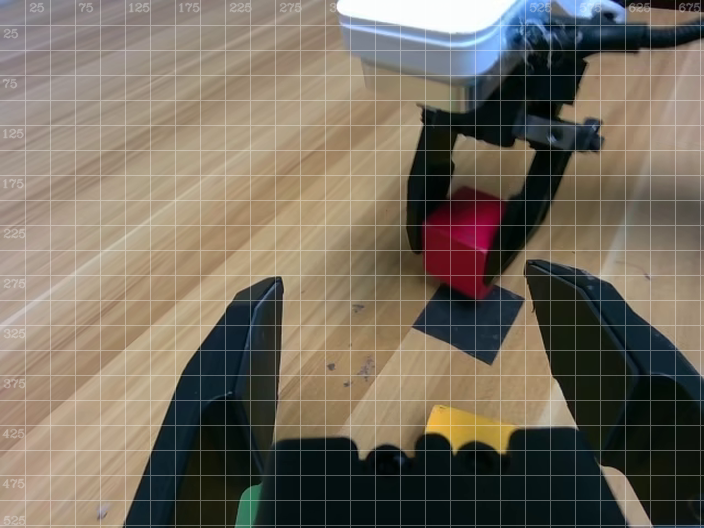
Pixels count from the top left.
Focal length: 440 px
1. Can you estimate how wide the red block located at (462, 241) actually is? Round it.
4 cm
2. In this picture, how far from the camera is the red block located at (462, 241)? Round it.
23 cm
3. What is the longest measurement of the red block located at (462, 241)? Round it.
6 cm
